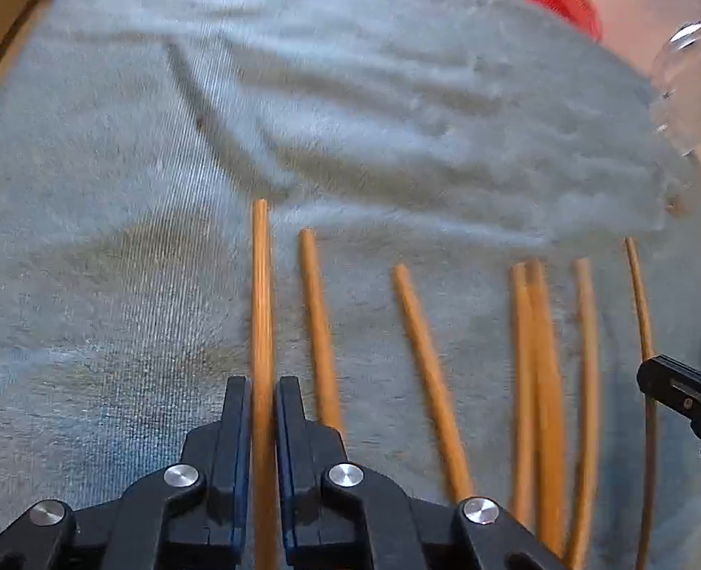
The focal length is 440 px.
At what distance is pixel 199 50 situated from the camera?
0.19 meters

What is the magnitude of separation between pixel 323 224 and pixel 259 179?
33 mm

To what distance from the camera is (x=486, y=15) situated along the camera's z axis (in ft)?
1.05

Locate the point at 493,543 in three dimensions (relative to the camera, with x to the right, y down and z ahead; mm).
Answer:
(26, 42, 60)

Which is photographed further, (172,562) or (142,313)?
(142,313)

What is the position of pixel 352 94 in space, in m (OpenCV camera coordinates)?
(0.004, -0.101, 0.216)

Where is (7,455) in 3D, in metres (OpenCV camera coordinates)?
(-0.112, 0.060, 0.104)

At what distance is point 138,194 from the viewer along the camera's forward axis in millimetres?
155

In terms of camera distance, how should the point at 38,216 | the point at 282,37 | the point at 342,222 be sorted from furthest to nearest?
the point at 282,37, the point at 342,222, the point at 38,216

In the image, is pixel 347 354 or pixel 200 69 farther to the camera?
pixel 200 69

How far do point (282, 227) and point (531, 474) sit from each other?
158 millimetres

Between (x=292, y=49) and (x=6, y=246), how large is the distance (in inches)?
7.03

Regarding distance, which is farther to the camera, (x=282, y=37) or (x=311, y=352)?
(x=282, y=37)

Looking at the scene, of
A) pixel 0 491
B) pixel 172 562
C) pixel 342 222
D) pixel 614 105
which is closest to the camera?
pixel 172 562

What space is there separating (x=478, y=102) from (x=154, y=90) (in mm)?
195

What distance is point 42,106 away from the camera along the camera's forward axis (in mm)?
151

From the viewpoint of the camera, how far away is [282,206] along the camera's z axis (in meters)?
0.18

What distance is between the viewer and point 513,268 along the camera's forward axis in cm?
21.1

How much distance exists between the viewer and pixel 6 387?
11.2 centimetres

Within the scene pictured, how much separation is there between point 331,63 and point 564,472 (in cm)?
24.7

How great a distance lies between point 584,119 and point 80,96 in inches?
14.30

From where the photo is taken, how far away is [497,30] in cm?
31.4

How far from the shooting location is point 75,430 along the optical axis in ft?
0.39
